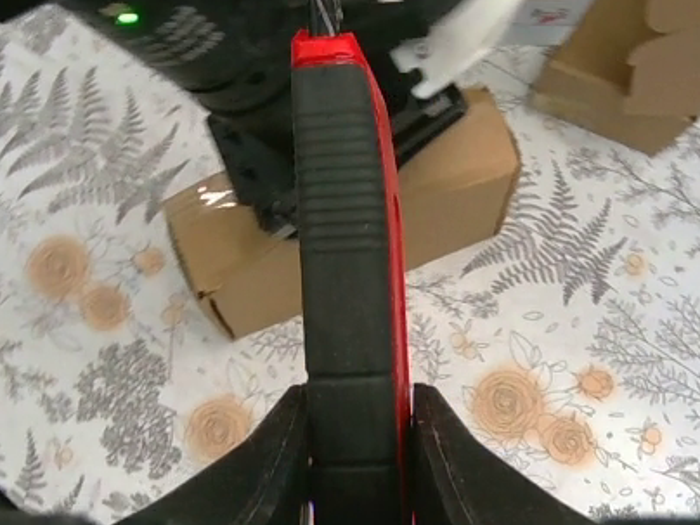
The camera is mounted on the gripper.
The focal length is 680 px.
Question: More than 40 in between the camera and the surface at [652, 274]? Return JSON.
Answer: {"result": false}

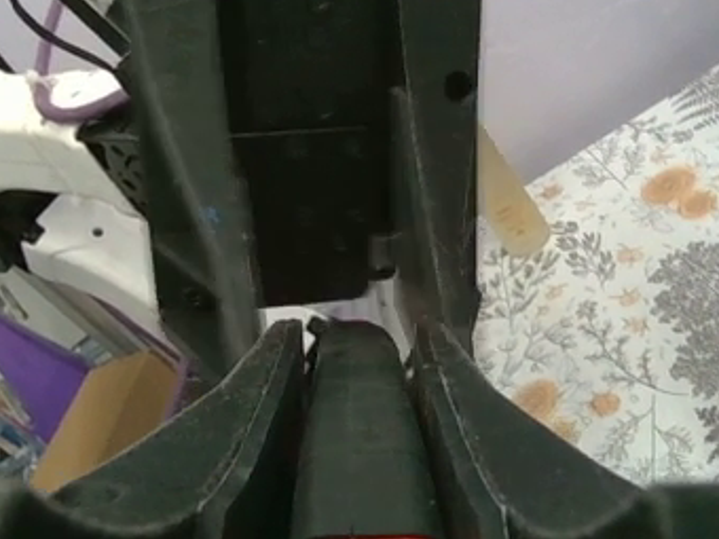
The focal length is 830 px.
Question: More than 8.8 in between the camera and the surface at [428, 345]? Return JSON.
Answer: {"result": false}

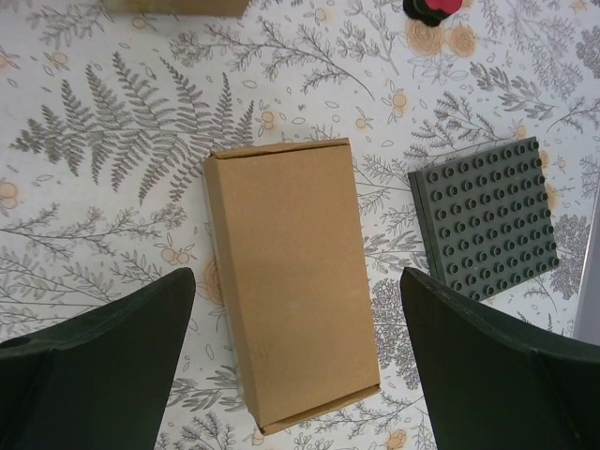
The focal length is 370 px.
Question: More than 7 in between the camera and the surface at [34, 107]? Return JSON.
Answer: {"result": true}

